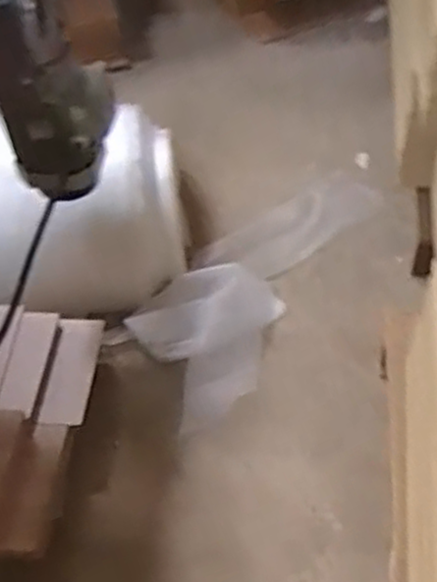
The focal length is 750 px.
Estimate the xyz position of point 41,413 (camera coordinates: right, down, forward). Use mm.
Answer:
(-337, 235, 1437)

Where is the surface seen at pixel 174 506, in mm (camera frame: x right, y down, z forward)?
(-88, 422, 1441)

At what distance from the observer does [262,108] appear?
2.11m

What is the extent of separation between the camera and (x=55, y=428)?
1.41m

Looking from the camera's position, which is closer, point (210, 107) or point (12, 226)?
point (12, 226)

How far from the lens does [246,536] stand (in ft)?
4.56

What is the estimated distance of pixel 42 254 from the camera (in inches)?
68.99

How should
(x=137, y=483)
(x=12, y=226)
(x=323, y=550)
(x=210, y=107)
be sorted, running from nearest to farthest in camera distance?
(x=323, y=550)
(x=137, y=483)
(x=12, y=226)
(x=210, y=107)

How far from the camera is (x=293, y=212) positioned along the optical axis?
1.89 m

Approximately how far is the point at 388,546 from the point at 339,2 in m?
1.75

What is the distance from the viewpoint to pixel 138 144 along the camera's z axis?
171.6 cm

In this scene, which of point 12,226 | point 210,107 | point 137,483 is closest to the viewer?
point 137,483

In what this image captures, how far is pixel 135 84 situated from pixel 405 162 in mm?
883

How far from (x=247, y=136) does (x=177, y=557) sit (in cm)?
112.8

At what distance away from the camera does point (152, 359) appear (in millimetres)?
1622

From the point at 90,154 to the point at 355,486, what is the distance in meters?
0.78

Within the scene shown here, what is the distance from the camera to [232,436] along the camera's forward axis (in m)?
1.51

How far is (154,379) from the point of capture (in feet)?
5.24

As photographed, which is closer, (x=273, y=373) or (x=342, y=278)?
(x=273, y=373)

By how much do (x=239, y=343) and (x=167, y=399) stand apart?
20.2 cm

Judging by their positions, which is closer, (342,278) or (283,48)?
(342,278)

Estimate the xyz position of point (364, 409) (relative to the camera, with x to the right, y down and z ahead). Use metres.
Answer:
(0.300, 0.243, 1.509)

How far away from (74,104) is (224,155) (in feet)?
2.32
